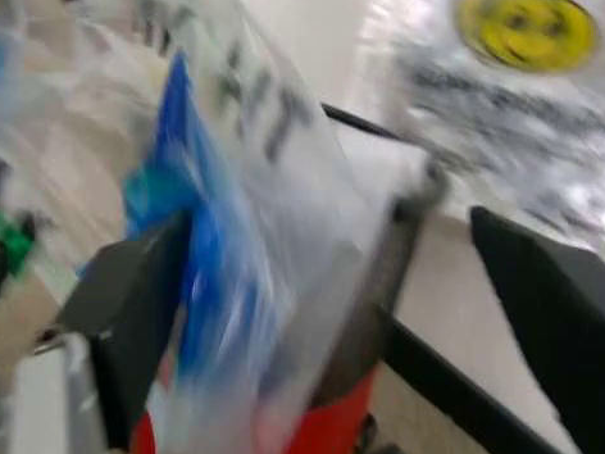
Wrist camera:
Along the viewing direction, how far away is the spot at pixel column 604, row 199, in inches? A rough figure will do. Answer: 16 inches
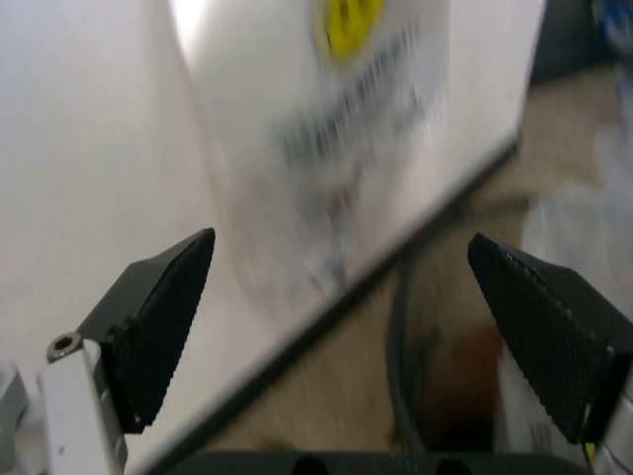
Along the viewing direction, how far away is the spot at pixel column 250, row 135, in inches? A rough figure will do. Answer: 10 inches
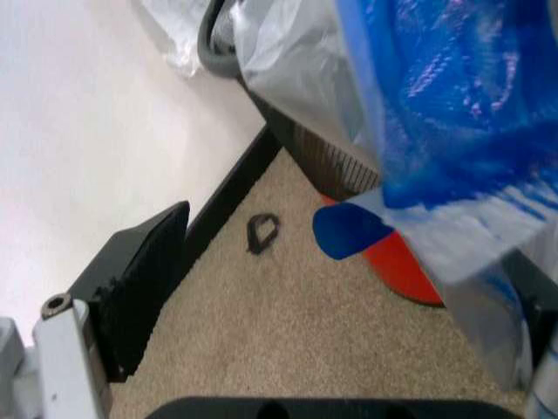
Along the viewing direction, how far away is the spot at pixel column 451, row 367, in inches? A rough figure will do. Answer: 11 inches
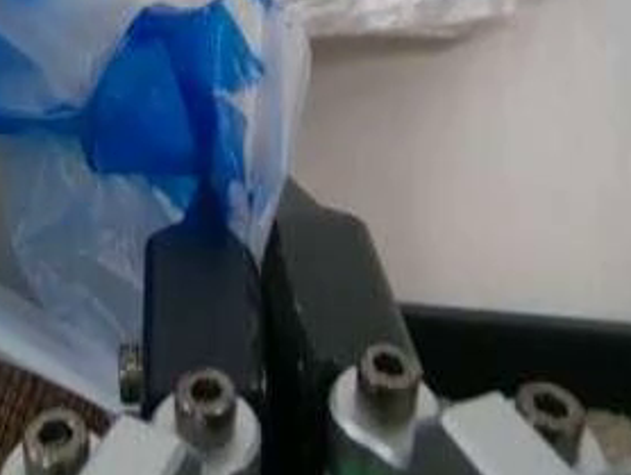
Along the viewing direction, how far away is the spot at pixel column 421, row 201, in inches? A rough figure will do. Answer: 20 inches
